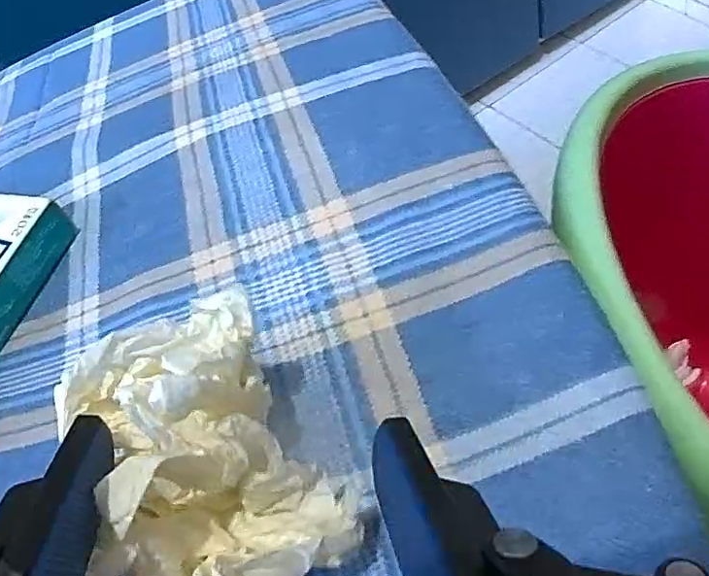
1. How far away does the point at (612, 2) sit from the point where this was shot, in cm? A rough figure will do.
115
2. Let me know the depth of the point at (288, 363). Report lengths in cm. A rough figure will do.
16
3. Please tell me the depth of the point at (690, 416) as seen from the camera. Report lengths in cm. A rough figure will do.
13
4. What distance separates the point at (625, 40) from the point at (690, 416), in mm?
1197
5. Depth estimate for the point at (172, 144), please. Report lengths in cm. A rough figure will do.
22
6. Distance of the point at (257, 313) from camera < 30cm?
yes
